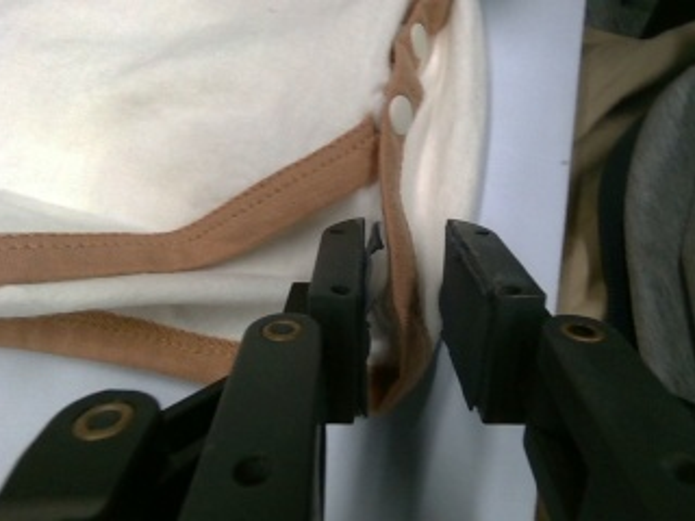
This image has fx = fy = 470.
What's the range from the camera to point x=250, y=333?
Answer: 0.070 m.
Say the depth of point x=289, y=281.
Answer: 0.103 m.
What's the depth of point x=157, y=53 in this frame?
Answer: 0.119 m.
